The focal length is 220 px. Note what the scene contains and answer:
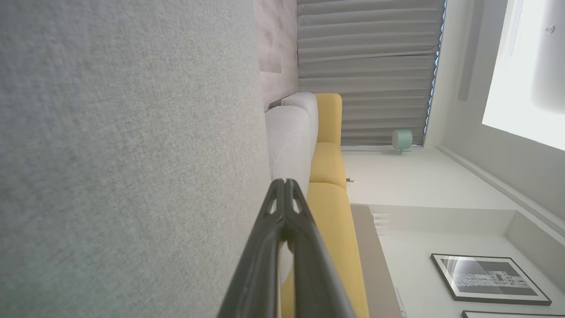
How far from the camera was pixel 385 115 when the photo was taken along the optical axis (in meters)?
3.46

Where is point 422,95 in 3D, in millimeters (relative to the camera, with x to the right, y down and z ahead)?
(2145, -1125, 3253)

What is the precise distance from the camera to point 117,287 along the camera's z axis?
11.4cm

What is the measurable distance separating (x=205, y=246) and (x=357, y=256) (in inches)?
42.09

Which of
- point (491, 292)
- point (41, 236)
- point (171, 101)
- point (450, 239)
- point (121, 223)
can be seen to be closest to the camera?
point (41, 236)

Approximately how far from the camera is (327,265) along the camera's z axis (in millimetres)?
62

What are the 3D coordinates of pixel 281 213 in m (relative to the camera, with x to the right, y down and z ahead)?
(0.000, 0.017, 0.081)

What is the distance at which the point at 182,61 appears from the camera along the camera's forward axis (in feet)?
0.52

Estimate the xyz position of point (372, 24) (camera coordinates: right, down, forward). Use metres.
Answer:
(1.285, -2.063, 3.026)

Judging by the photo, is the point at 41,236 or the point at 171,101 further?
the point at 171,101

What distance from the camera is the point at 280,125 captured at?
0.96m

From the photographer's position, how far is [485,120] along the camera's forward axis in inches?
93.54

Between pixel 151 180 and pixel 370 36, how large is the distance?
378.4 cm

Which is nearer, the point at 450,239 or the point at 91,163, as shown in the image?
the point at 91,163

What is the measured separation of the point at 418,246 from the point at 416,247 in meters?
0.02

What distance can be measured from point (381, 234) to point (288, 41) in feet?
7.68

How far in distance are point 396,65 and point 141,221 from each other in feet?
12.66

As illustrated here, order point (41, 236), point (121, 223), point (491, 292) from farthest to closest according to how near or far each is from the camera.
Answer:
point (491, 292)
point (121, 223)
point (41, 236)

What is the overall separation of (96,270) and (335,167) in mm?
2063

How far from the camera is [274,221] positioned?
78mm

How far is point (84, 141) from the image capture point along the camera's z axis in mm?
97

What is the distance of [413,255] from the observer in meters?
1.76

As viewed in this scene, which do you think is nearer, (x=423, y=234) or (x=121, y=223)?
(x=121, y=223)
